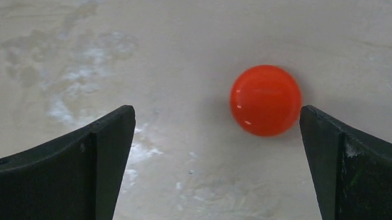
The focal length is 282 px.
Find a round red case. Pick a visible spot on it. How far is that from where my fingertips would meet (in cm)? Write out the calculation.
Where the fingertips would meet: at (216, 112), depth: about 15.0 cm
Round red case: at (265, 99), depth: about 18.7 cm
Forward = object depth - fingertip depth = 18.7 - 15.0 = 3.7 cm
Right of the fingertips: about 3.2 cm
Down from the fingertips: about -0.4 cm
Total distance = sqrt(forward^2 + right^2 + down^2) = sqrt(3.7^2 + 3.2^2 + (-0.4)^2) = 4.9 cm
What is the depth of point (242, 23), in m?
0.21
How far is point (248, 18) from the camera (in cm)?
21.5
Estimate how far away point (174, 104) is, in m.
0.22
